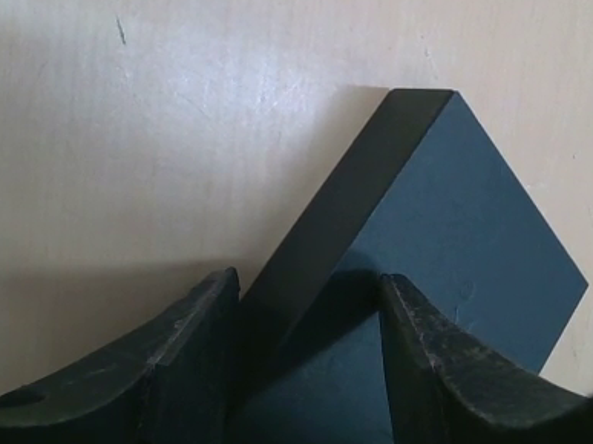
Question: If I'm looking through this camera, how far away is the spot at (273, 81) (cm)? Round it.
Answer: The spot at (273, 81) sits about 15 cm away.

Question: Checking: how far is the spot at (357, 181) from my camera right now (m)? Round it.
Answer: Estimated at 0.15 m.

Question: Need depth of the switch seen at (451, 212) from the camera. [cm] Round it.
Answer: I'd say 15 cm.

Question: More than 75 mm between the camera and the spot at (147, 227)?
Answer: yes

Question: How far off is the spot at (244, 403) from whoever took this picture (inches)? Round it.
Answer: Maybe 5 in.

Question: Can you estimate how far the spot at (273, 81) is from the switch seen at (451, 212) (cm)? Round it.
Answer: The distance is about 6 cm.

